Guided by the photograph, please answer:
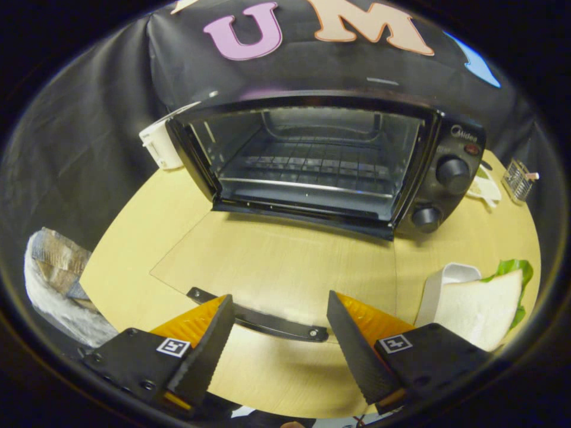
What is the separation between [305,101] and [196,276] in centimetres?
28.1

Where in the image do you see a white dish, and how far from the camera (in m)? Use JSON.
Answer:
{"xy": [437, 286], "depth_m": 0.135}

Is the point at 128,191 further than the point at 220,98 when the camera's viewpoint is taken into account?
Yes

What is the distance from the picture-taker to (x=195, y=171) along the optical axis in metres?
0.23

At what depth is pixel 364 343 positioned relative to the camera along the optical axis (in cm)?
6.8

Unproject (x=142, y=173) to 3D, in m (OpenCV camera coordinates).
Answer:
(-0.572, -0.193, 0.614)

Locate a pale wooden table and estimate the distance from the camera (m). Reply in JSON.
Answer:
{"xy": [137, 238], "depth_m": 0.333}

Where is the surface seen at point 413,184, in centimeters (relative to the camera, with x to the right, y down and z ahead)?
(11.9, -3.3, 15.2)

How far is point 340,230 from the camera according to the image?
257 mm

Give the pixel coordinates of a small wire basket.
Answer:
(518, 178)

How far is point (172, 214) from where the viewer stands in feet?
1.15

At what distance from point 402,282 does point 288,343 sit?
0.16m

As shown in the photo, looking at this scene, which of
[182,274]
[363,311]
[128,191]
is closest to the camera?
[363,311]

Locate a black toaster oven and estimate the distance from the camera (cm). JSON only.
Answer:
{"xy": [437, 166], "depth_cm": 12.3}

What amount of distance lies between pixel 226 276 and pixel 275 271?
0.07 metres

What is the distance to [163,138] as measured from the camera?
1.267 feet

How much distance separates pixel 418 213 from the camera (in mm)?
170

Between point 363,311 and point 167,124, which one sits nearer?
point 363,311

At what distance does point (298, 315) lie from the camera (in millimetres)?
197

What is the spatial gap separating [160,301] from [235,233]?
179 millimetres

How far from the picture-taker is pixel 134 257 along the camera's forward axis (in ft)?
0.98
